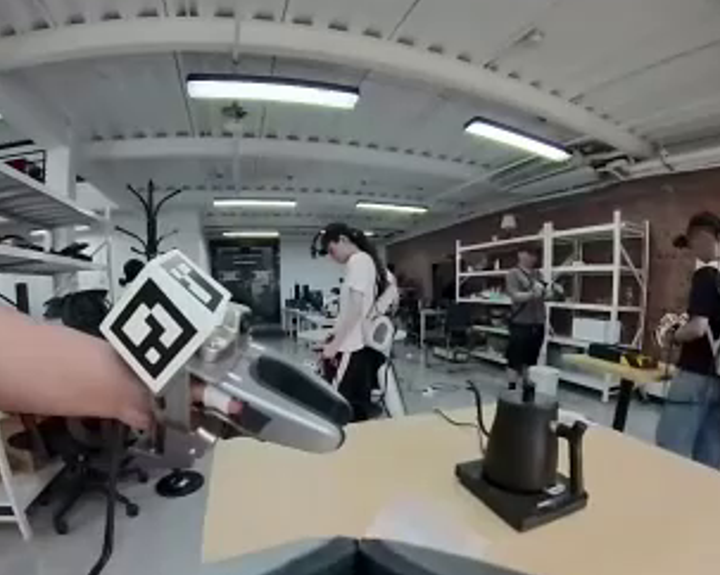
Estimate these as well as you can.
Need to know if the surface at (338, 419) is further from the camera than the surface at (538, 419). no
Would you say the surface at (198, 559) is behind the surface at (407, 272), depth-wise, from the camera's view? no
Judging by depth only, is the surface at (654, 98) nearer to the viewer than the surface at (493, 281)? yes
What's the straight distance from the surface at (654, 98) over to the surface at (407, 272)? around 14.2ft
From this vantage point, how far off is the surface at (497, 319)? around 15.6ft
